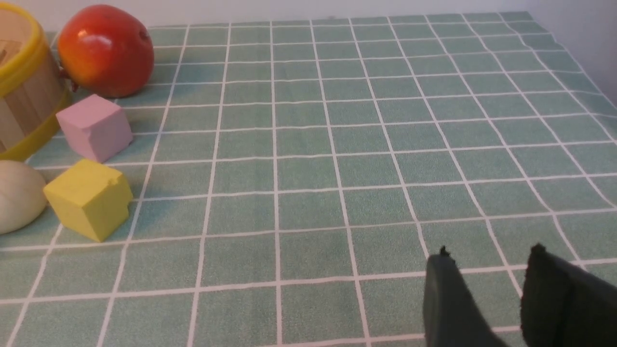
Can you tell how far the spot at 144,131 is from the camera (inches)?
Around 14.7 in
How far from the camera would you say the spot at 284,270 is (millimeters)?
Around 270 mm
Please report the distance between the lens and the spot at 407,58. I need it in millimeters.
Around 477 mm
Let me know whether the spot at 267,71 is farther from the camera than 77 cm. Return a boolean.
False
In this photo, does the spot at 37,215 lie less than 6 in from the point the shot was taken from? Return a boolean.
False
